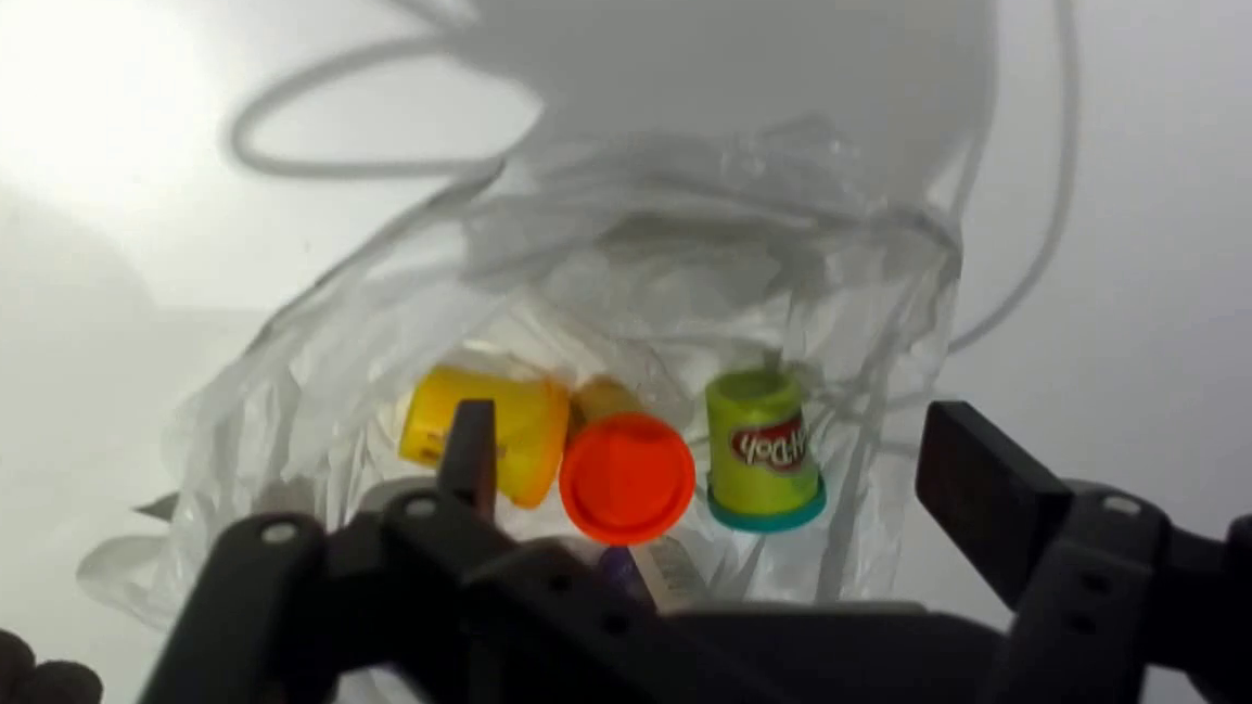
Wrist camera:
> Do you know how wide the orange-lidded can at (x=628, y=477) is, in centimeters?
5
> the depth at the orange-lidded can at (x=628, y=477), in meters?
0.29
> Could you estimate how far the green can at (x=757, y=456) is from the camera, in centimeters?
32
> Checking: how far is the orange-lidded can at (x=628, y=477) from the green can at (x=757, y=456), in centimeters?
6
